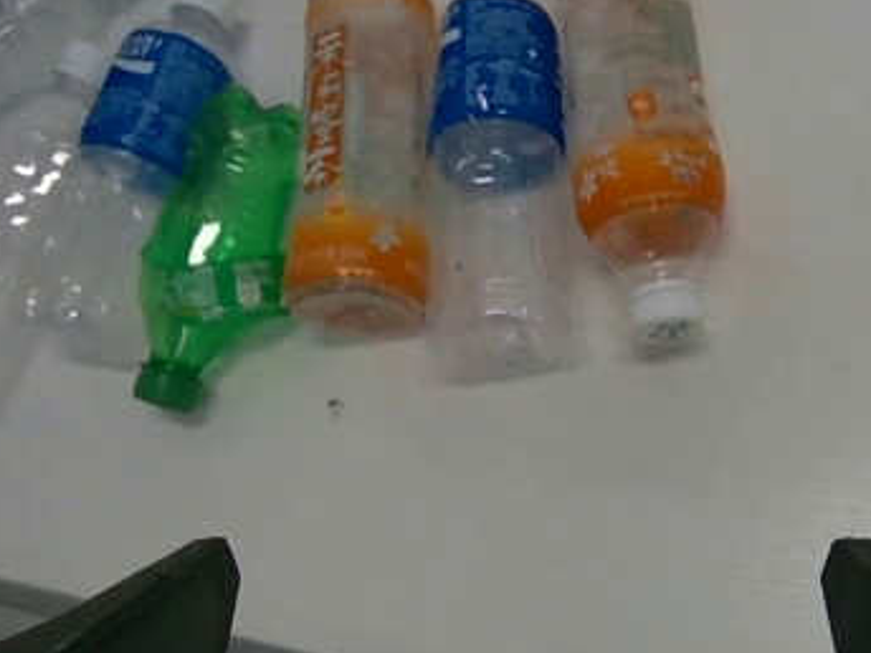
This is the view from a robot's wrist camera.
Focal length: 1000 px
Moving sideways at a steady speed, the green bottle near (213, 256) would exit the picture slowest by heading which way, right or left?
right
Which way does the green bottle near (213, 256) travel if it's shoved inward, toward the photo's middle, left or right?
right
